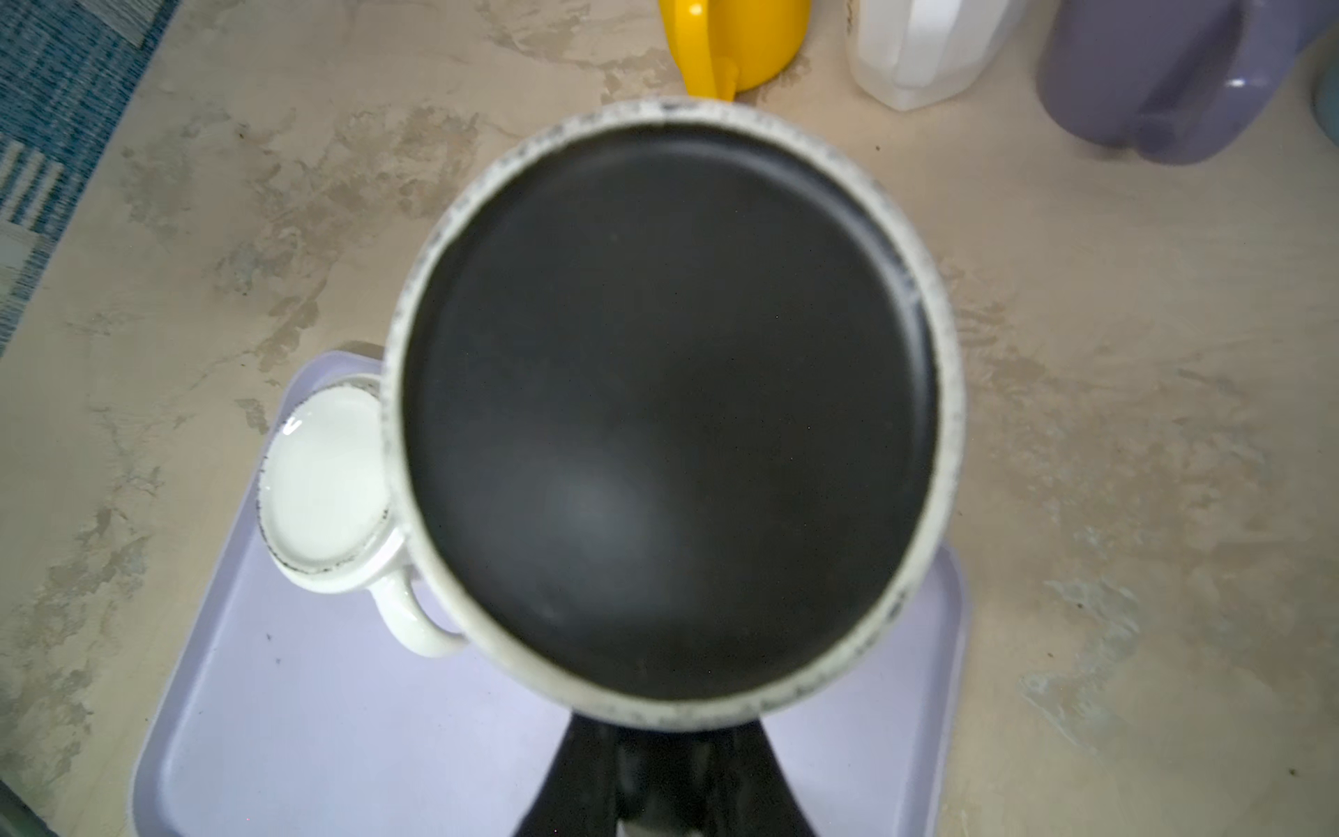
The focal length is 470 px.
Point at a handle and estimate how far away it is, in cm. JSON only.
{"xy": [406, 620], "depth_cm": 18.0}
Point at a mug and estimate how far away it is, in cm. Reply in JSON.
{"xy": [736, 42], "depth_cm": 23.3}
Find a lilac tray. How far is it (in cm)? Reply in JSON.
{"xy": [323, 734], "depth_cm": 24.9}
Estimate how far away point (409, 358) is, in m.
0.066
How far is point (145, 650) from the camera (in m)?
0.296
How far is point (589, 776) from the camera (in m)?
0.061
